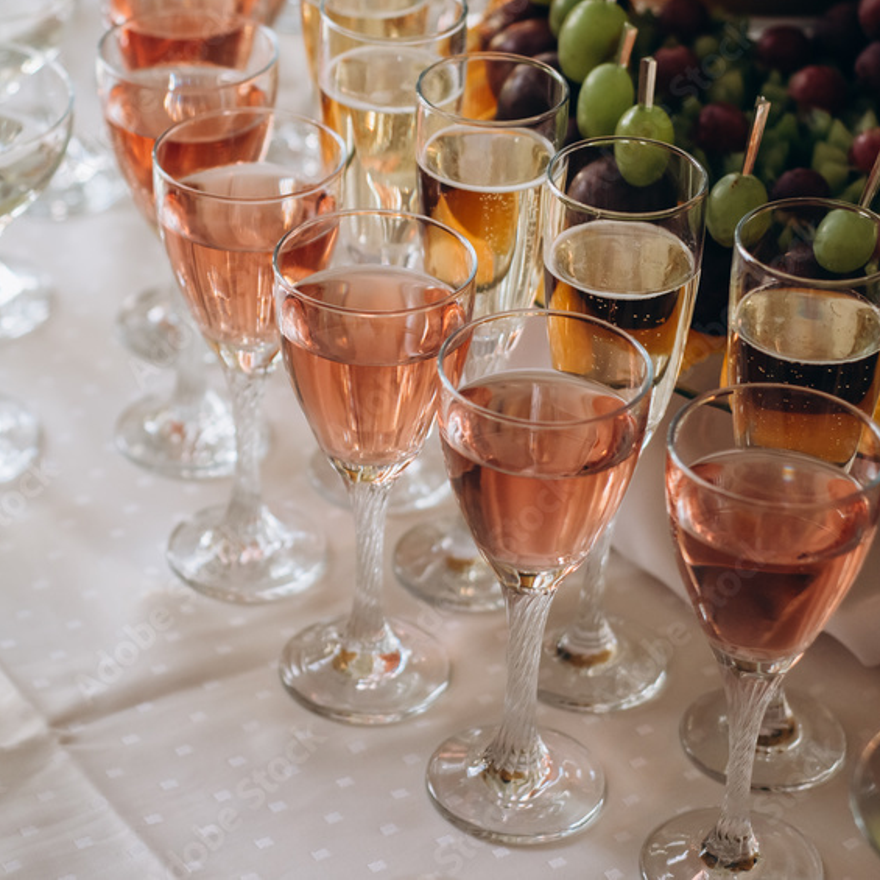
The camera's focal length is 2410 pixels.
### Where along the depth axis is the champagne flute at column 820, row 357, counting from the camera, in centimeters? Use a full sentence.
From where the picture was taken, the champagne flute at column 820, row 357 is about 69.4 cm away.

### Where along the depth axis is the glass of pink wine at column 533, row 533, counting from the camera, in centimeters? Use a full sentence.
From where the picture was taken, the glass of pink wine at column 533, row 533 is about 65.3 cm away.

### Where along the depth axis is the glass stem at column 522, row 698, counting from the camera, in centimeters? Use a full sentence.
From where the picture was taken, the glass stem at column 522, row 698 is about 72.0 cm away.

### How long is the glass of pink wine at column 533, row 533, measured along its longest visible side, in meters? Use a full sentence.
Measured along its longest side, the glass of pink wine at column 533, row 533 is about 0.147 m.

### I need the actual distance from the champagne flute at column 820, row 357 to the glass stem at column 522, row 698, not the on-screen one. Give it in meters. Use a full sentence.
As the crow flies, the champagne flute at column 820, row 357 to the glass stem at column 522, row 698 is 0.136 m.

